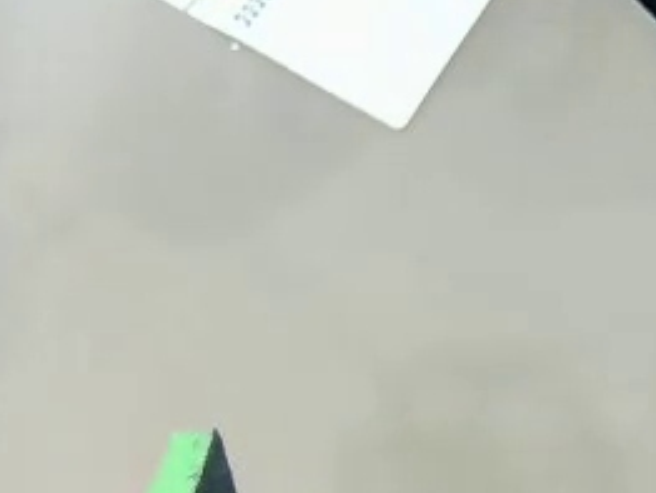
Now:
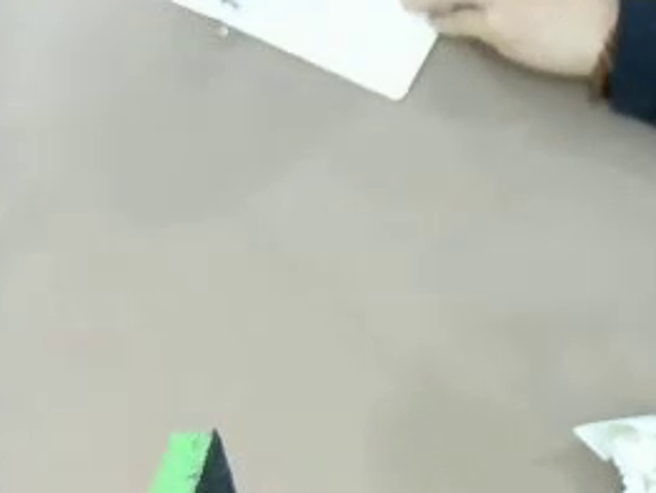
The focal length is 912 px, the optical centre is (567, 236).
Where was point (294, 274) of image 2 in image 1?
[290, 287]
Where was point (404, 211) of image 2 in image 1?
[400, 234]
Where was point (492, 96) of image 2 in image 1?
[491, 130]
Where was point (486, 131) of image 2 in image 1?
[484, 163]
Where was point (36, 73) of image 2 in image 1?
[46, 73]
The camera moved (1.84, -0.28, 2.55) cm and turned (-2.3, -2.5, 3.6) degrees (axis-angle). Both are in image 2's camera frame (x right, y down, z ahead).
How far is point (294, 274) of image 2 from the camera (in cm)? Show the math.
Match in image 1: (290, 287)
Lens distortion: too large to triangulate
Depth ≈ 53.9 cm
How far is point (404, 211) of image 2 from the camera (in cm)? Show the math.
Match in image 1: (400, 234)
Lens distortion: small
With the camera's turn undone = (400, 234) rotated by (2.3, 2.5, -3.6) degrees = (440, 207)
Disparity in x = 440 − 404 = 36 px
Pixels from centre = 440 − 567 = -127 px
Depth = (focal length × move right − pixels from centre × move ahead) ÷ disparity = (912 × 1.84 − (-127) × 2.55) ÷ 36 = (1678.08 − (-323.85)) ÷ 36 = 2001.93 ÷ 36 = 55.6 cm
